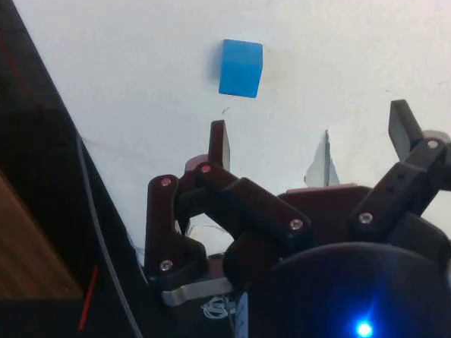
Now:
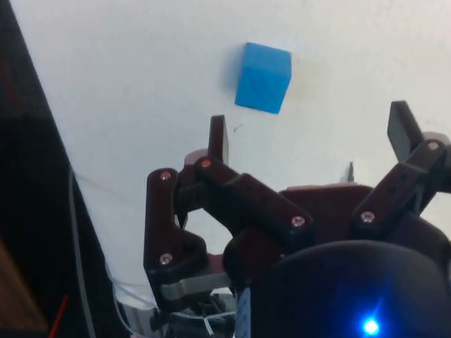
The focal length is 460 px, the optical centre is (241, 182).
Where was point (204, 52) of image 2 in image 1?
[189, 50]
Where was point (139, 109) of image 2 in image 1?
[141, 101]
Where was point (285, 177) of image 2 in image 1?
[271, 148]
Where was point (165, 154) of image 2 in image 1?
[167, 137]
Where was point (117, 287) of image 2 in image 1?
[139, 252]
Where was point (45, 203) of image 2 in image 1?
[68, 183]
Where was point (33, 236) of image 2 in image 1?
[60, 214]
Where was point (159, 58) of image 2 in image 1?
[152, 58]
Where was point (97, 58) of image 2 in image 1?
[101, 62]
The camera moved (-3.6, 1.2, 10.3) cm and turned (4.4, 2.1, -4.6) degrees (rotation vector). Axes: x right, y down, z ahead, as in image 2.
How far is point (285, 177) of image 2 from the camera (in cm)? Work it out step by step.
Same point in image 1: (271, 148)
Lens distortion: small
With the camera's turn undone = (271, 148) rotated by (-4.4, -2.1, 4.6) degrees = (255, 185)
Disparity in x = 255 - 285 = -30 px
Pixels from centre = 255 - 241 = 14 px
Depth = (focal length * move right - pixels from centre * move ahead) / disparity = (460 * (-3.6) - 14 * 10.3) / (-30) = (-1656 - 144.2) / (-30) = -1800.2 / (-30) = 60.0 cm
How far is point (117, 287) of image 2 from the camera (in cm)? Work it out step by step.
Same point in image 1: (139, 252)
Lens distortion: small
With the camera's turn undone = (139, 252) rotated by (-4.4, -2.1, 4.6) degrees = (113, 280)
Disparity in y = 280 - 287 = -7 px, too small to triangulate
Depth by eye: about 80.7 cm
